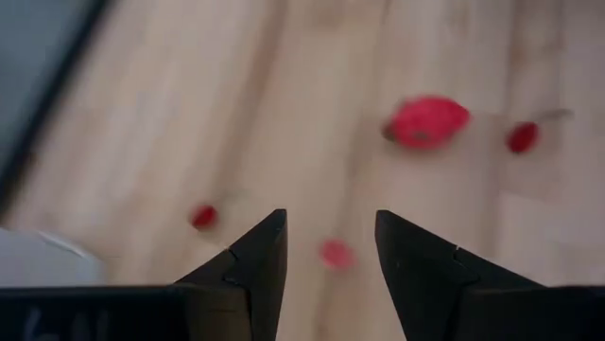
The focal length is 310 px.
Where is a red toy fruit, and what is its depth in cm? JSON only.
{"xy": [431, 117], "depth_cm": 26.1}
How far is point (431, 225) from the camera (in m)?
0.277
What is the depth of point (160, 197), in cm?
33.2
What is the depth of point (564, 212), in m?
0.262
